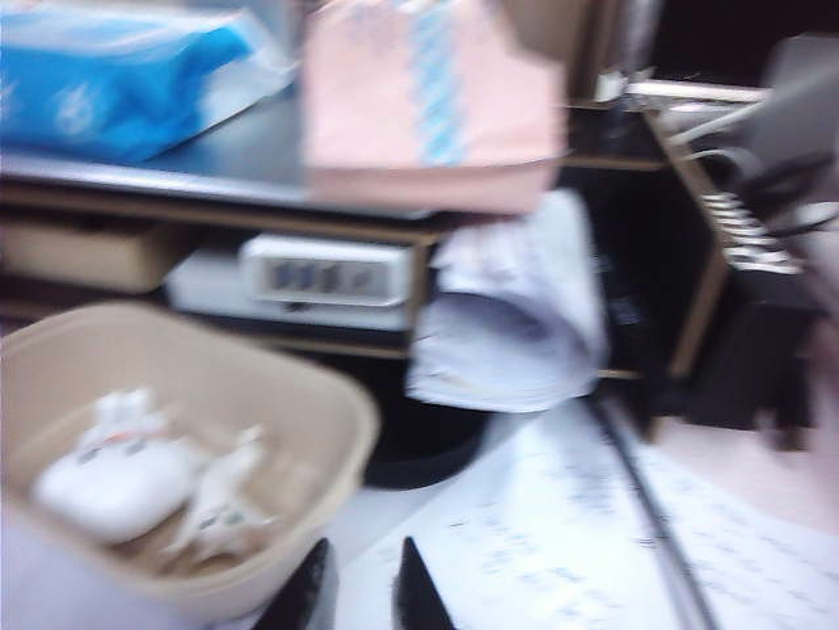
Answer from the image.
**Question:** Compute the lateral displacement of the round white doll at [112, 484] from the center of the fingertips. (Unit: cm) Positive means right.
**Answer:** -11.6

**Question:** Going 5cm along the direction the fingers point: short of the round white doll at [112, 484] still?
**Answer:** yes

